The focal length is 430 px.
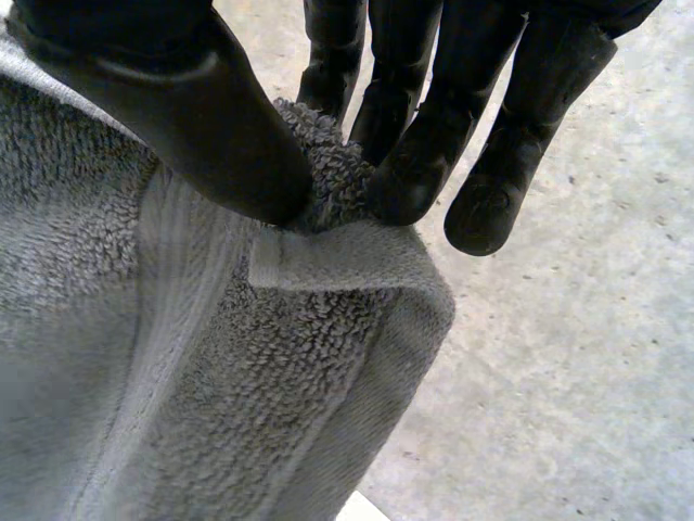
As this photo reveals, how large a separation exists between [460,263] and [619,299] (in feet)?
0.725

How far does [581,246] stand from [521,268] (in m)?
0.087

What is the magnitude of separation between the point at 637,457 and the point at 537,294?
253 millimetres

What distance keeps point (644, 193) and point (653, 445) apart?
342 millimetres

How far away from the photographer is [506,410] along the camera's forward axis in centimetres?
63.6

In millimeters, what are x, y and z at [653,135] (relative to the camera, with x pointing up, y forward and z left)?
(165, 574, -421)

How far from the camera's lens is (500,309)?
2.103ft

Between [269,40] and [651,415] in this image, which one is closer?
[651,415]

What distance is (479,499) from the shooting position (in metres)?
0.647

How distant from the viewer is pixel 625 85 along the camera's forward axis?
0.587 m

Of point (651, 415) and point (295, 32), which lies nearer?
point (651, 415)

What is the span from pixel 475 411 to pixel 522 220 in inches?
11.72

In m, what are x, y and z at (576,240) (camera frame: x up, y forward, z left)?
(0.024, 0.607, -0.333)

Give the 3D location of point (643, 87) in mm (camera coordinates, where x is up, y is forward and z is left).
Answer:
(232, 579, -412)

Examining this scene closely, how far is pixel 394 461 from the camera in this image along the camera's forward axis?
0.693 metres

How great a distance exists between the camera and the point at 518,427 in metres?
0.630

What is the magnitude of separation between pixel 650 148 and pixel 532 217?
0.173 m

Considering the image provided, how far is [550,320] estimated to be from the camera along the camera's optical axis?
0.617m

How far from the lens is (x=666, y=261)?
1.865 feet

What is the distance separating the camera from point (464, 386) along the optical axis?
0.657 metres
